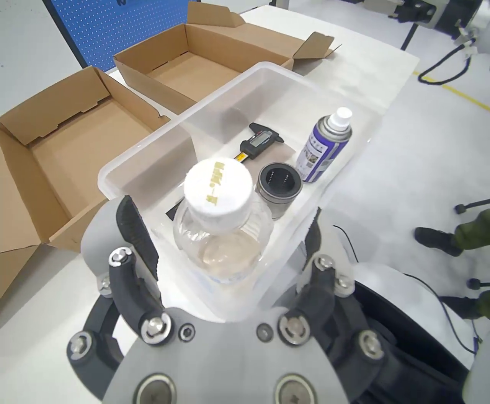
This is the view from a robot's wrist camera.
(1) Measure the width of the white cap located at (x=339, y=121) from the image. Give it in cm. Use a full sentence.
Solution: A gripper closing on the white cap located at (x=339, y=121) needs an opening of about 2.1 cm.
(2) How far is the spray can located at (x=330, y=135) from where the picture was taken in cm? Use a full sentence.
Solution: The spray can located at (x=330, y=135) sits 21.0 cm from the camera.
